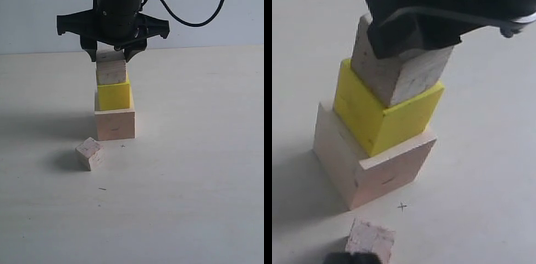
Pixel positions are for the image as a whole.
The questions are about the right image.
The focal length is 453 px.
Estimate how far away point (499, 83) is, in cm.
56.3
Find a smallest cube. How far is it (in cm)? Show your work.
Position in the image: (370, 240)
Endpoints: (348, 235), (391, 250)
Size in the image = sqrt((391 - 348)^2 + (250 - 235)^2) = 46 px
Actual size: about 3.8 cm
Distance = focal length * actual size / size in the image = 453 * 3.8 / 46 = 37.4 cm
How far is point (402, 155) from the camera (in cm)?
39.6
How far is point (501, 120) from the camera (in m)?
0.53
